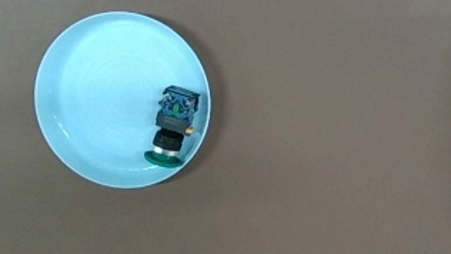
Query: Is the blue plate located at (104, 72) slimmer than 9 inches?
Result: Yes.
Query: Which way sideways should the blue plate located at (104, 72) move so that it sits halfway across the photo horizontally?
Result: Right.
